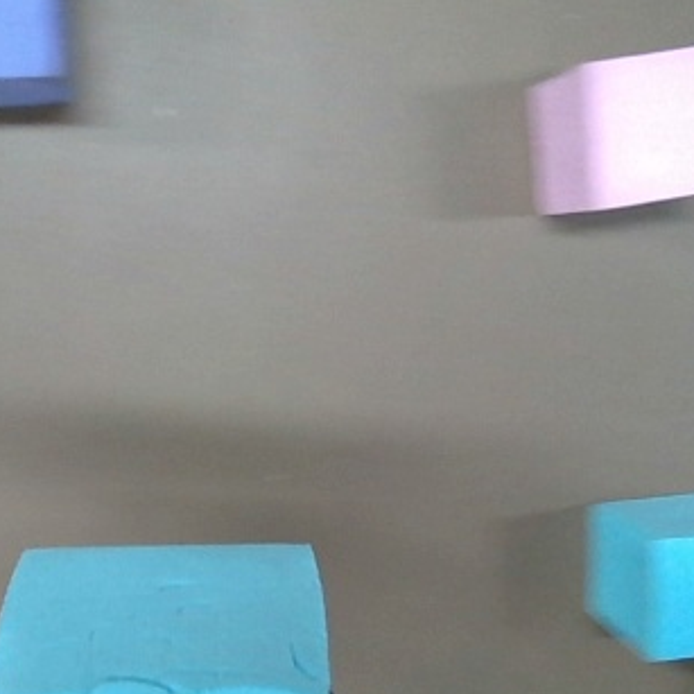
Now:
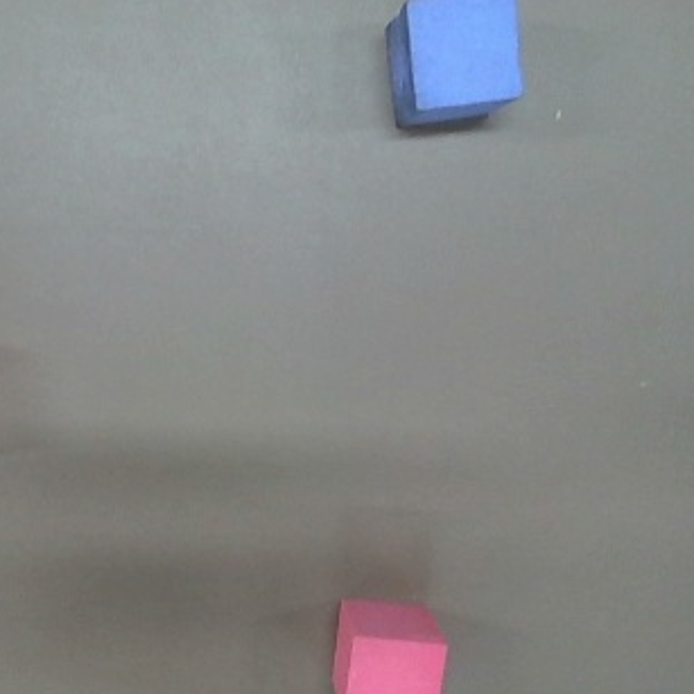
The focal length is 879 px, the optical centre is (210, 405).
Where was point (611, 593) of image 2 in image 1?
out of view
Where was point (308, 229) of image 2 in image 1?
out of view
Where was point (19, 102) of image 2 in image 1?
out of view
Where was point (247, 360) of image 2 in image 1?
out of view
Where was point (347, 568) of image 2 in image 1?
out of view
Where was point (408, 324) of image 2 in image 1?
out of view
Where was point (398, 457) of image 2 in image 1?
out of view
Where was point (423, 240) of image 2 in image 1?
out of view
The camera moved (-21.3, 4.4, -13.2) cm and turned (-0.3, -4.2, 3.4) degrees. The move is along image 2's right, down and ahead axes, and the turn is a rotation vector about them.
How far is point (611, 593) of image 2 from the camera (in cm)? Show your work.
Match in image 1: out of view, so can't triangulate
Depth: about 58.7 cm
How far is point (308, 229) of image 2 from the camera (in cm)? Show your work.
Match in image 1: out of view, so can't triangulate
Depth: about 54.6 cm
